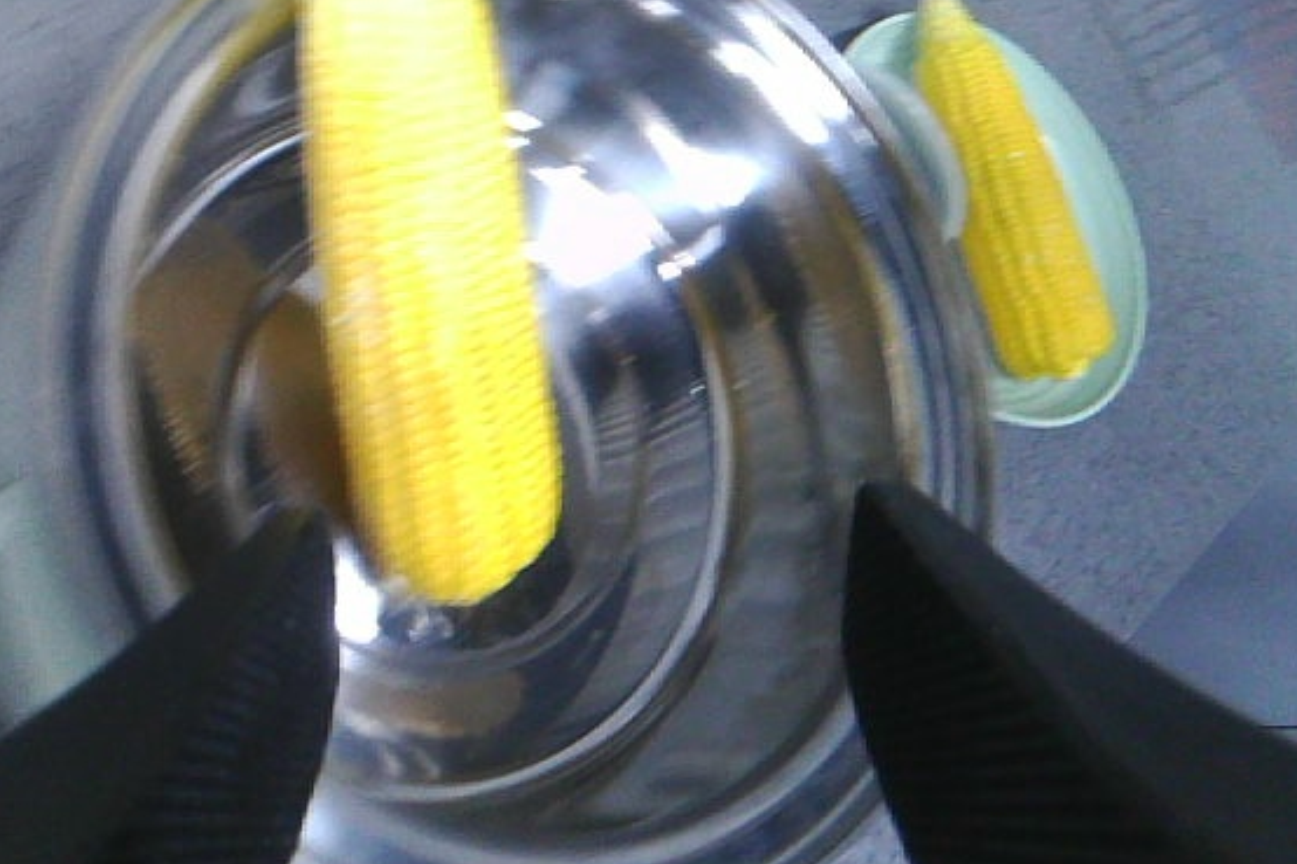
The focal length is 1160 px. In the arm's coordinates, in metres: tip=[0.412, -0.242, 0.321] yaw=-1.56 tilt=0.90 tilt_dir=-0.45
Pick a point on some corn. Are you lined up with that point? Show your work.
Corn: pixel (1042, 296)
Spot straight below the gripper: (120, 696)
Gap right in the image ≈ 0.331 m
Gap up in the image ≈ 0.165 m
Image right, in the arm's axes = (cos(yaw), sin(yaw)) = (cos(-1.56), sin(-1.56)) = (0.011, -1.000)
Image up, in the arm's axes = (-sin(yaw), cos(yaw)) = (1.000, 0.011)
Move = gap right * image right + gap up * image up = 0.331 * (0.011, -1.000) + 0.165 * (1.000, 0.011) = (0.169, -0.329) m
Goal = tip + move = (0.412, -0.242) + (0.169, -0.329) = (0.581, -0.571) m
Distance to move = sqrt(0.169^2 + (-0.329)^2) = 0.370 m
Lined up (within 0.02 m)? 0.370 >= 0.02, so no
